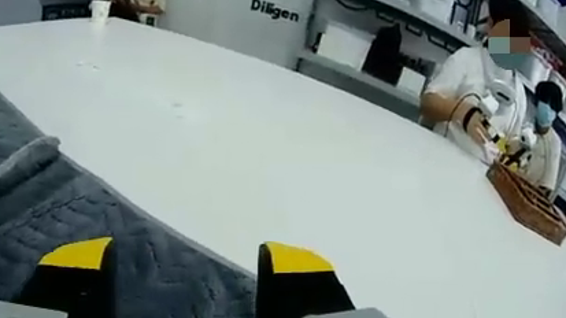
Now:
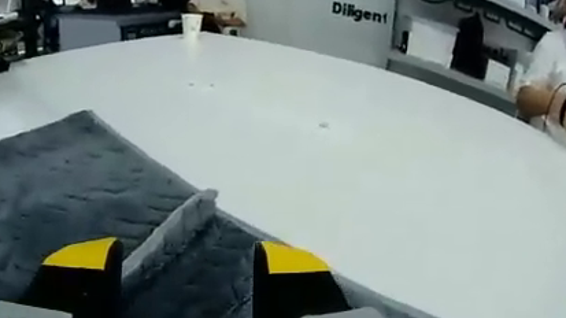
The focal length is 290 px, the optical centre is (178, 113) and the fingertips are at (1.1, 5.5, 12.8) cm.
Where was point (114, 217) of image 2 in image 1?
out of view
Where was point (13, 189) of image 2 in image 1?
out of view
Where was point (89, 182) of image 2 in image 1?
out of view
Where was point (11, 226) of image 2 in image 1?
out of view
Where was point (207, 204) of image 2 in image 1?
[50, 148]
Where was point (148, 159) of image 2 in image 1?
[24, 118]
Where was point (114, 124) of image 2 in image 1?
[6, 92]
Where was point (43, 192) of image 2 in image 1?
out of view
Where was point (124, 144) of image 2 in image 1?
[9, 107]
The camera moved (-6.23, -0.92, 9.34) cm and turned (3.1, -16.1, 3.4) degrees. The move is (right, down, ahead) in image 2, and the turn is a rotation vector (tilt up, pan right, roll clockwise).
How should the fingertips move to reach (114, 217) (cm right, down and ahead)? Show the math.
In image 1: out of view, so can't triangulate
Estimated depth ≈ 19.0 cm
Right of the camera ≈ -4.5 cm
Down from the camera ≈ 7.3 cm
Offset = (right, down, depth) - fingertips = (-4.5, 7.3, 19.0) - (1.1, 5.5, 12.8) = (-5.6, 1.8, 6.2) cm
Is that point where the fingertips would close? no
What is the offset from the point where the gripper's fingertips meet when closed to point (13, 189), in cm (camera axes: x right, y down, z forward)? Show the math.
In image 1: out of view, so can't triangulate
Estimated depth ≈ 20.6 cm
Right of the camera ≈ -13.7 cm
Down from the camera ≈ 6.3 cm
Offset = (right, down, depth) - fingertips = (-13.7, 6.3, 20.6) - (1.1, 5.5, 12.8) = (-14.8, 0.8, 7.8) cm
Is that point where the fingertips would close? no
